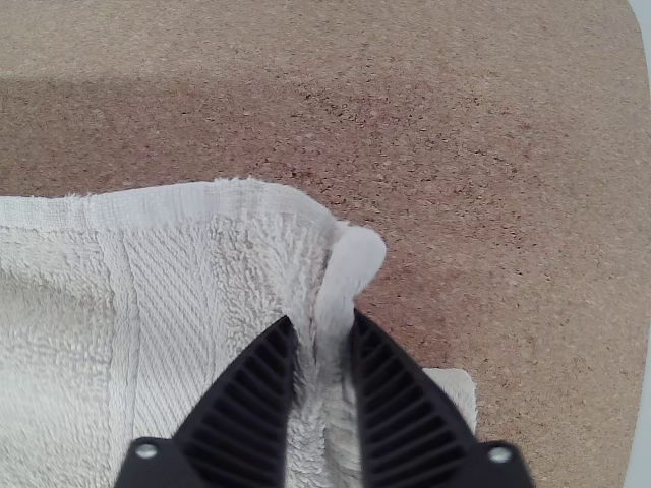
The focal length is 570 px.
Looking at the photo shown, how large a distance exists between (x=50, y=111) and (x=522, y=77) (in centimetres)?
16.7

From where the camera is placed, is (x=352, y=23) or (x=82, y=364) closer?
(x=82, y=364)

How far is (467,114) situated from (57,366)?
0.506ft

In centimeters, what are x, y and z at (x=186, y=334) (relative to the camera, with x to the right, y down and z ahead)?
(-4.2, 2.3, 15.6)

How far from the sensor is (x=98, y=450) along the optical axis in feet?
0.486

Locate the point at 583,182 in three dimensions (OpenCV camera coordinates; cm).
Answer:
(8.6, -2.5, 17.4)

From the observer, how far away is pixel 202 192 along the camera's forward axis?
16.1 centimetres

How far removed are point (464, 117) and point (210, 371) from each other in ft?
0.368

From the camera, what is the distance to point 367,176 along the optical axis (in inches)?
6.66

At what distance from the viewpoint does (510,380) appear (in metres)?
0.162

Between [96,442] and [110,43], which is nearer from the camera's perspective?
[96,442]

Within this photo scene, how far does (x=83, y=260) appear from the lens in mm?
157

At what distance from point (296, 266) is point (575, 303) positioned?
0.091 meters

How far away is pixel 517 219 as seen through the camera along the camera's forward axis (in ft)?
0.557

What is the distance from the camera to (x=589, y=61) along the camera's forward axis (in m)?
0.182

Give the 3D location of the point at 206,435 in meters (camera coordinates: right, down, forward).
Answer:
(-0.023, 0.033, 0.098)

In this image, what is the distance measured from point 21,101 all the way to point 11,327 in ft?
0.272

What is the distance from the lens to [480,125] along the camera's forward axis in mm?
174

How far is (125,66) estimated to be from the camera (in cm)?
17.1

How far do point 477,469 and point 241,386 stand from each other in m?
0.053
